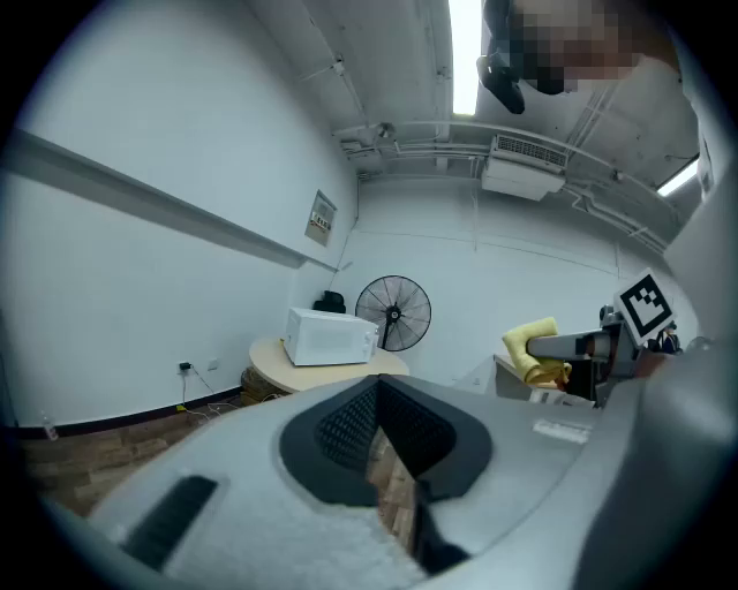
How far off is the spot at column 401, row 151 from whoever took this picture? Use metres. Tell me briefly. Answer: It's about 1.90 m away.
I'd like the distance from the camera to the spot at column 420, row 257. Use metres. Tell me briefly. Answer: Around 2.27 m.
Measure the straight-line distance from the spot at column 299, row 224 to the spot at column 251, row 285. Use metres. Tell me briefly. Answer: Roughly 0.76 m in a straight line.
